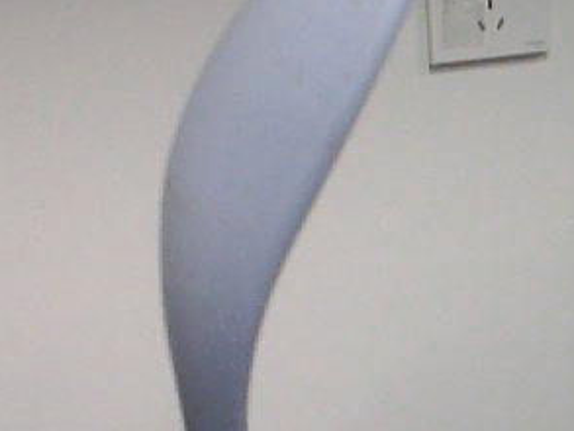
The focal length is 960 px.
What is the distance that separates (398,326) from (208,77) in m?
0.65

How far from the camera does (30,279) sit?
68.7 centimetres

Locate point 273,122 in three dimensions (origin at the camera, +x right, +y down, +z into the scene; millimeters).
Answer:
(-1, -8, 88)

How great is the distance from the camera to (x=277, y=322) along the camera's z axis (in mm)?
722

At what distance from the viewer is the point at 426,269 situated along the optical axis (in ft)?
2.39

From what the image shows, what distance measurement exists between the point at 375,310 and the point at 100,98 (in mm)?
254

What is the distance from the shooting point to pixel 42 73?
0.67m

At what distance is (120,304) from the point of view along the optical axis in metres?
0.70

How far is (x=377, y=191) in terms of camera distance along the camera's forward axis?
71.5cm

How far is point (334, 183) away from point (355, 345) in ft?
0.41

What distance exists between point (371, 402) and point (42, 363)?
9.85 inches

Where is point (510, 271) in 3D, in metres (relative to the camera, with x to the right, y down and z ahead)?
(0.167, 0.043, 0.740)

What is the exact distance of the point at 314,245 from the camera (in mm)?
716

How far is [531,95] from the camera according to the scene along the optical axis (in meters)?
0.72

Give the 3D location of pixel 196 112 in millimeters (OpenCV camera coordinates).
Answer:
(-9, -10, 94)

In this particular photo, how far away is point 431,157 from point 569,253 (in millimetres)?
130

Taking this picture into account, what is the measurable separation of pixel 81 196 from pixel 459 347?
0.31 m

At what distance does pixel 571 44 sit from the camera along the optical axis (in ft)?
2.36
